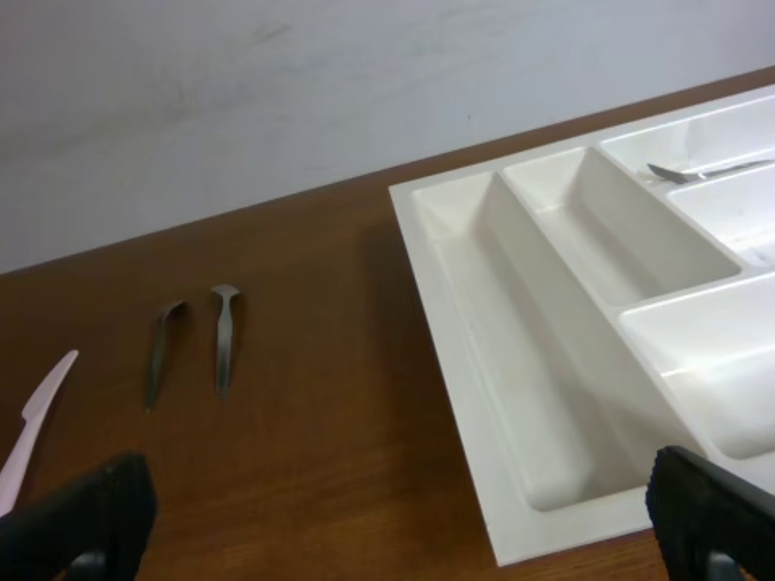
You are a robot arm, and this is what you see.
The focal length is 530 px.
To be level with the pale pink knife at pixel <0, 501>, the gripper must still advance 7 in.
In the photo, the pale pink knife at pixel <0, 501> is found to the left of the gripper.
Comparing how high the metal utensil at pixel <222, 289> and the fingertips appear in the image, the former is higher.
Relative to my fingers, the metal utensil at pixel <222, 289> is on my left.
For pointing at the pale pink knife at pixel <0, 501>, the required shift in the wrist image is down.
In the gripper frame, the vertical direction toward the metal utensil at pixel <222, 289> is down.
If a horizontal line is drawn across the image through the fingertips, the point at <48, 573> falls below it.
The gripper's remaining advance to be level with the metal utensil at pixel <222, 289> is 14 in.
